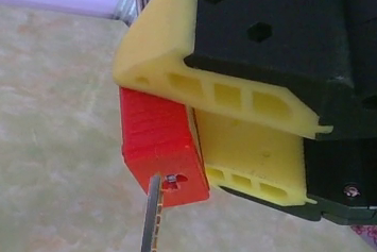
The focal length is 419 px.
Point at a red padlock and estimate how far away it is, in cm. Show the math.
Position in the image: (156, 149)
Endpoints: (123, 152), (197, 137)
Size in the image = √((197 − 123)² + (152 − 137)²) = 76 px
Physical size ≈ 2.2 cm
Distance from the camera = focal length × physical size / size in the image = 419 × 2.2 / 76 = 12.1 cm
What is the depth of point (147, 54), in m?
0.114
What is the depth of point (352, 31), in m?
0.094
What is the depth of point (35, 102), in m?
0.472
